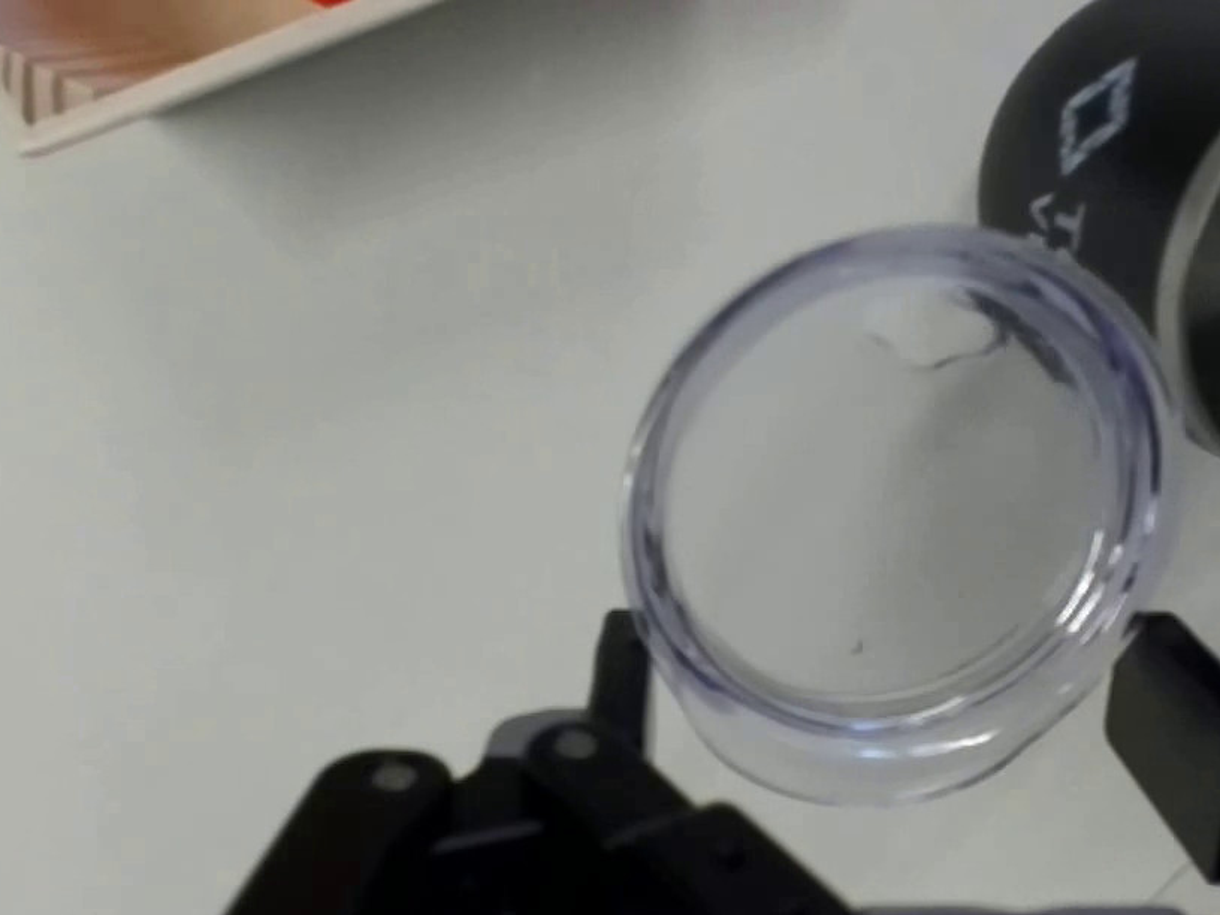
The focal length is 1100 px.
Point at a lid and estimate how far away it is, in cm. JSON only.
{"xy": [854, 573], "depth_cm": 31.5}
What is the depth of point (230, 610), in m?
0.303
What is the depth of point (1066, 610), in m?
0.166
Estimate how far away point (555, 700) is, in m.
0.329
